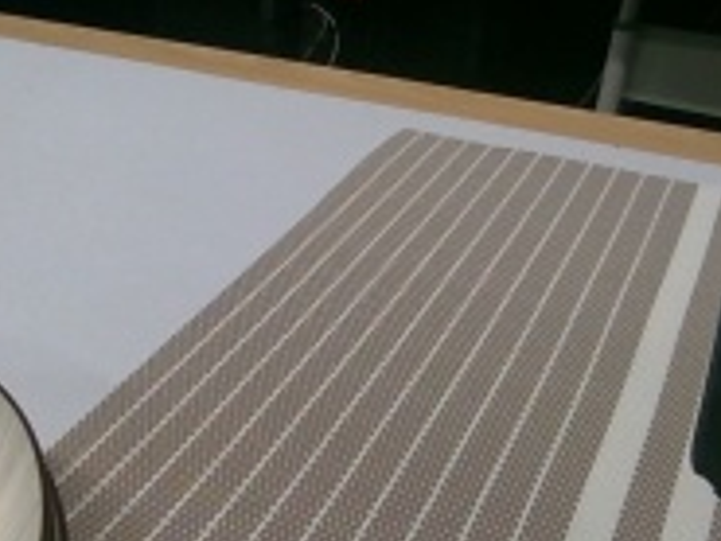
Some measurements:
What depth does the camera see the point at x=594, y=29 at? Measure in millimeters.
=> About 1689 mm from the camera.
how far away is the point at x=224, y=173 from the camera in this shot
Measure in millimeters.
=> Approximately 422 mm.
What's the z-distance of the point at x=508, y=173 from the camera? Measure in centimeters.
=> Estimated at 42.4 cm.
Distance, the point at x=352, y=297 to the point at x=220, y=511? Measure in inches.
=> Estimated: 4.6 in.
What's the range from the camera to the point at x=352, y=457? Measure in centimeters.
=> 25.7 cm or so.
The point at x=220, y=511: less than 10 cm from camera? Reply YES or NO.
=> NO
